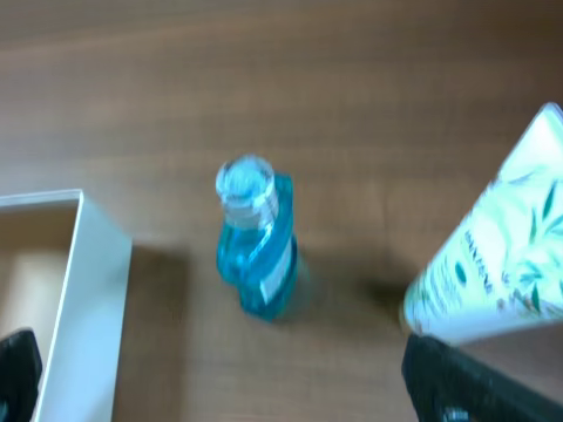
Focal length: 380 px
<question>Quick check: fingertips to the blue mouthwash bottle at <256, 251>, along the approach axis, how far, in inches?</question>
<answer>Approximately 4.7 inches</answer>
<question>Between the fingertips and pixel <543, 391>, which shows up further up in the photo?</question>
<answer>The fingertips</answer>
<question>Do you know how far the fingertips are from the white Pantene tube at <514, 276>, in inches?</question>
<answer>Approximately 5.7 inches</answer>
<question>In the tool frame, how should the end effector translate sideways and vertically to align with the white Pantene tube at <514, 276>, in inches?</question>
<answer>Right: 4.9 inches, down: 1.0 inches</answer>
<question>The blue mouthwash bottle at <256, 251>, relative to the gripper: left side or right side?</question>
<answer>Right</answer>
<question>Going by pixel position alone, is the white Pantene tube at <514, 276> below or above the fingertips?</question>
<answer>Above</answer>
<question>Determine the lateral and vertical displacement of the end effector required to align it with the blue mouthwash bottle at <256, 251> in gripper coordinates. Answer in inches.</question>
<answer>Right: 0.5 inches, down: 1.7 inches</answer>
